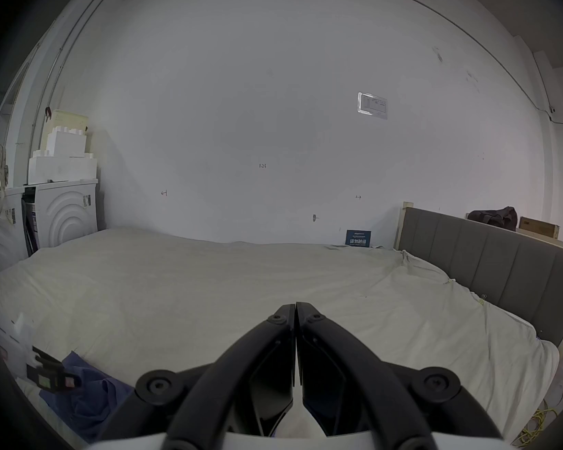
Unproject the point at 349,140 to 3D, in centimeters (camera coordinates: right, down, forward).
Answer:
(41.6, -52.6, 108.8)

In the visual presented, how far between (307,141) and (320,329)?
1.157 m

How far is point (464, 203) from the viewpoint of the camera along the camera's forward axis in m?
1.183

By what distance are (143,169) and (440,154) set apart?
217.4 centimetres

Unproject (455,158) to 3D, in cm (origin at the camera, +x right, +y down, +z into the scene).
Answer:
(141.5, -54.6, 110.2)

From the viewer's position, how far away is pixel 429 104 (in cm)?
101.5

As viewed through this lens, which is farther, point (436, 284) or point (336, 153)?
point (336, 153)

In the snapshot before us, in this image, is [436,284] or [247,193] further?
[247,193]

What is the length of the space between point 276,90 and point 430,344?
1389 millimetres

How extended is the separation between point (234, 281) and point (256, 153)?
0.759 m

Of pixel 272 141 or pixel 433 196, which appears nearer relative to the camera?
pixel 272 141

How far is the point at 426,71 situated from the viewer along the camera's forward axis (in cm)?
94.7

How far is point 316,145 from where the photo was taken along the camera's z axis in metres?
1.093

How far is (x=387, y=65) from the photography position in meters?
0.959

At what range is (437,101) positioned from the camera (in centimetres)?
100.5

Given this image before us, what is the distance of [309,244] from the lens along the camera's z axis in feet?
3.830

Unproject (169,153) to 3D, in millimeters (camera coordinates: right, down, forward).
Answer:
(-726, -452, 1076)

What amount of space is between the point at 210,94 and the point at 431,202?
1.727 m

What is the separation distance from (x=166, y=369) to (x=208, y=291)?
0.316 meters

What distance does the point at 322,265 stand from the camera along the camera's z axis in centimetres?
84.7

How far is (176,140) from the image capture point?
1061 mm
